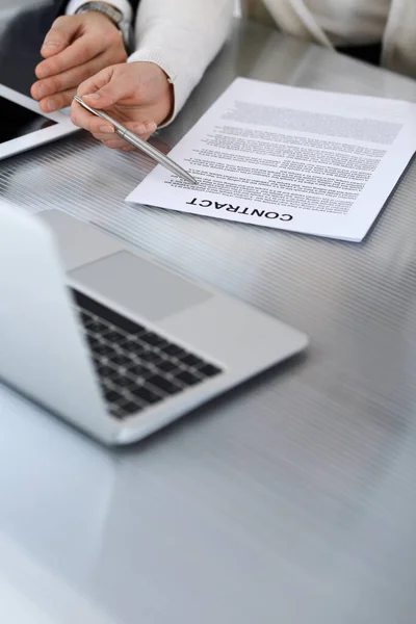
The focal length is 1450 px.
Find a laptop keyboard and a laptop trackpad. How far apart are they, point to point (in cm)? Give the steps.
Laptop keyboard: at (136, 360), depth ~ 105.4 cm
Laptop trackpad: at (139, 286), depth ~ 113.9 cm
Offset across the image ~ 5.5 cm
Depth offset = 113.9 - 105.4 = 8.5 cm
Total distance = sqrt(offset across the image**2 + depth offset**2) = sqrt(5.5**2 + 8.5**2) = 10.1 cm
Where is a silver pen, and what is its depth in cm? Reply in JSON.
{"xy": [139, 144], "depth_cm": 133.7}
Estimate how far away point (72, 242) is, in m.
1.194
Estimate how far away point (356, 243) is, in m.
1.250
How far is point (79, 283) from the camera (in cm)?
113.2
